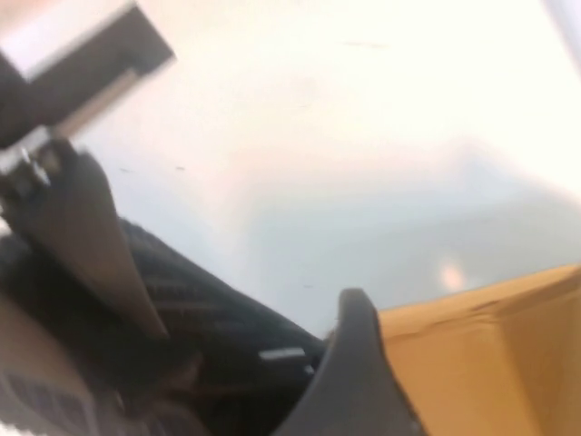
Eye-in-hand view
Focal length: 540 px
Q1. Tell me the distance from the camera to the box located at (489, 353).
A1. around 53.8 centimeters

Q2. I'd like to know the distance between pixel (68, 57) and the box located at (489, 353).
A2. around 49.7 centimeters

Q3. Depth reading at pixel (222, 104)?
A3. around 58.1 centimeters

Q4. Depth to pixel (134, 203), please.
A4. around 50.7 centimeters

